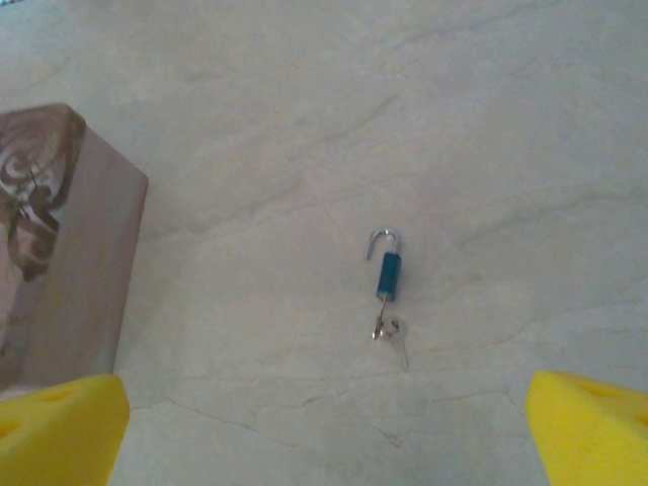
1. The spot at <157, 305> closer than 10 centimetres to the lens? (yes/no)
No
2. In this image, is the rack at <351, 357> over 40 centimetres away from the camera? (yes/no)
No rack in this image
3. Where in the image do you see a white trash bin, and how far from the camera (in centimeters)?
Not visible
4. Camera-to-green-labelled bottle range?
No green-labelled bottle in this image
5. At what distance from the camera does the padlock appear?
23.1 centimetres
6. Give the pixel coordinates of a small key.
<395, 333>
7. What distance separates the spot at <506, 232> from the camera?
24.3 centimetres
